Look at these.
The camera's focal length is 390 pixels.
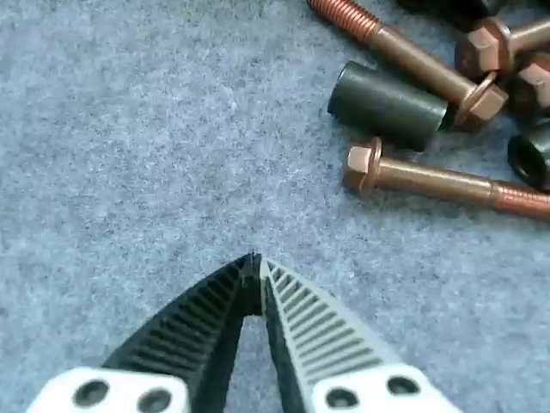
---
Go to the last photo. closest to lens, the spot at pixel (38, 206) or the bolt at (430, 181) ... the bolt at (430, 181)
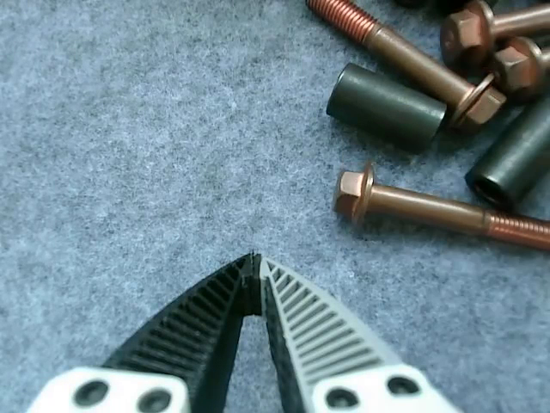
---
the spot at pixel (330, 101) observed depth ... 16 centimetres
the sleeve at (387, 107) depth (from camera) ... 16 centimetres
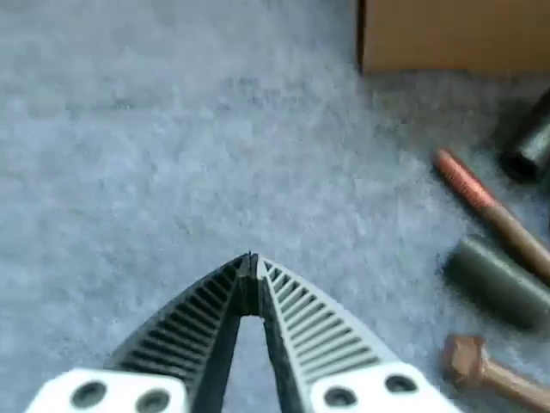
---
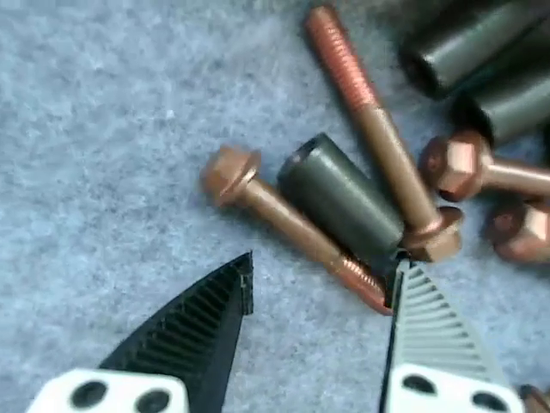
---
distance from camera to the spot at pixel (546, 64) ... 12 centimetres
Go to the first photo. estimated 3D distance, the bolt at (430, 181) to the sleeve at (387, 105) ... 3 centimetres
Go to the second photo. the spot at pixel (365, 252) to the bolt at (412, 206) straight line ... 3 centimetres
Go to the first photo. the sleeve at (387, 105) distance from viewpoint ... 14 centimetres
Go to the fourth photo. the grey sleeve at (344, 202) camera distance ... 12 centimetres
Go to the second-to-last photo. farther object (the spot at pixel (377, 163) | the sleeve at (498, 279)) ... the spot at pixel (377, 163)
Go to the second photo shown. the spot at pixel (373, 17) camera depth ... 18 centimetres
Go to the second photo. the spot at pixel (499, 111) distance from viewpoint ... 17 centimetres
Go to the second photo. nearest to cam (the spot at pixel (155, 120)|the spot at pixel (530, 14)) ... the spot at pixel (530, 14)
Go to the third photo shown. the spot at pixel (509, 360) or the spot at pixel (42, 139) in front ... the spot at pixel (509, 360)
